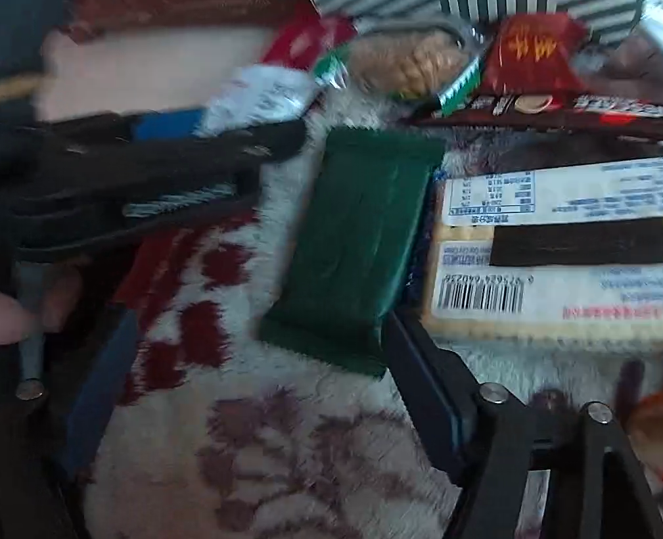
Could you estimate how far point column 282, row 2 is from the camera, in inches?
26.1 inches
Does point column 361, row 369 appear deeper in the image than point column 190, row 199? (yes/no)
Yes
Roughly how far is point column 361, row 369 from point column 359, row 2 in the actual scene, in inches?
7.1 inches
